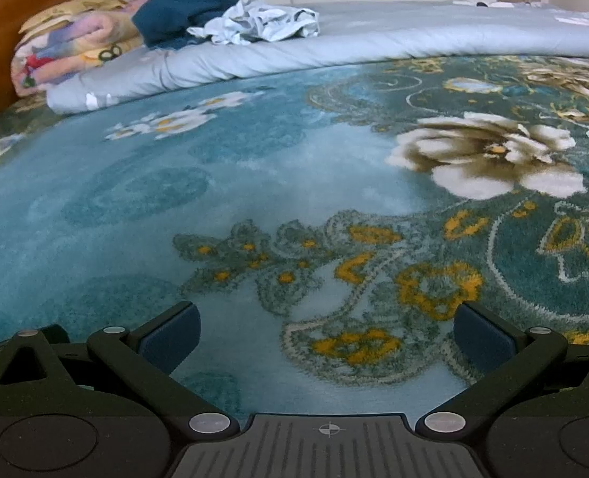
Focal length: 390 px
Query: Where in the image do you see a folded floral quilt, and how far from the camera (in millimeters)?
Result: (x=68, y=49), 960 mm
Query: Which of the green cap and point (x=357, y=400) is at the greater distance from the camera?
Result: not in the image
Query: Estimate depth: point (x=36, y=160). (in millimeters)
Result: 466
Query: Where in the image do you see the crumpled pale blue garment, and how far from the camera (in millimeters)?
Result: (x=262, y=20), 612 mm
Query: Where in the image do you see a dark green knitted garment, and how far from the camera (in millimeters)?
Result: dark green knitted garment not visible
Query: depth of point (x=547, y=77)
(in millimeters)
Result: 414
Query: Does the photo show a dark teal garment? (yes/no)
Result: yes
